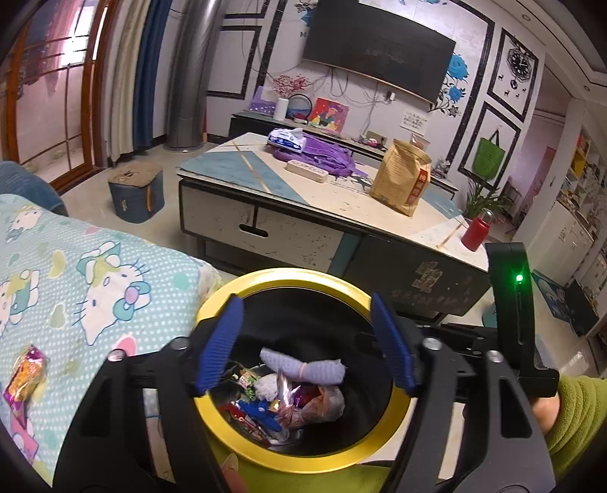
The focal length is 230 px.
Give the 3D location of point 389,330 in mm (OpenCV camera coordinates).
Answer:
(37, 38, 90)

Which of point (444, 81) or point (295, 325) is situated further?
point (444, 81)

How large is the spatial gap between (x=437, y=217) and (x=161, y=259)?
1041mm

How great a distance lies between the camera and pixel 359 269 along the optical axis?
78.8 centimetres

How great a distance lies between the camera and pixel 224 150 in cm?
92.1

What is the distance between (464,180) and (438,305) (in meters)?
1.764

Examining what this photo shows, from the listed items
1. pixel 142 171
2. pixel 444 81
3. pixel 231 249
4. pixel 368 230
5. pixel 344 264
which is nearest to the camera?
pixel 368 230

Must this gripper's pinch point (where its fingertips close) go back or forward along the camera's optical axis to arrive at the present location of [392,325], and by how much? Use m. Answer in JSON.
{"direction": "back", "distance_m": 0.042}

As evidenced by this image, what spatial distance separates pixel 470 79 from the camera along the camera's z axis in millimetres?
1346

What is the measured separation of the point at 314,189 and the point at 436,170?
169.9cm

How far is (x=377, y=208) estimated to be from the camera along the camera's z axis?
2.632 ft

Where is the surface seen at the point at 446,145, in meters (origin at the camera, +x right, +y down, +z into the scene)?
(1.365, -0.917, 1.784)

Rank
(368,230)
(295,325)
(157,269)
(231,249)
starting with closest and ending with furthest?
(157,269) < (295,325) < (368,230) < (231,249)

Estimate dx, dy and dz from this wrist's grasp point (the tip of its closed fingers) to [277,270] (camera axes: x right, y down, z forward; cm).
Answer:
(-3.6, 0.6, 20.1)

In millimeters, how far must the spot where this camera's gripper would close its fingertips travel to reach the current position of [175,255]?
180

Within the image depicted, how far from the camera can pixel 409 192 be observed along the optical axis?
0.767 metres

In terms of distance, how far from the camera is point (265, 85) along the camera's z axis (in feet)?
5.992

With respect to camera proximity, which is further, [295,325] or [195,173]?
[195,173]

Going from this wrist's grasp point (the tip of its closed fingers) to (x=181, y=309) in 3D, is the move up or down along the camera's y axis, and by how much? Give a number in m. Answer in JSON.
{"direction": "down", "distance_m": 0.028}

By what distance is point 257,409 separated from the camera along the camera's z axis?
328 millimetres

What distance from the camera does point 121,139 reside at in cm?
132.5

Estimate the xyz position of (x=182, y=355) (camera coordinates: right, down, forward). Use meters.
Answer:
(-0.042, 0.040, 0.067)

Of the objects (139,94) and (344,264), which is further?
(139,94)

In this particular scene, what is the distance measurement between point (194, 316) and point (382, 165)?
2.600ft

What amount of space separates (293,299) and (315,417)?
0.202 metres

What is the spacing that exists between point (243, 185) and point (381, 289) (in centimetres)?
60.9

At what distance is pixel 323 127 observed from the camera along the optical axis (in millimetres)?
1869
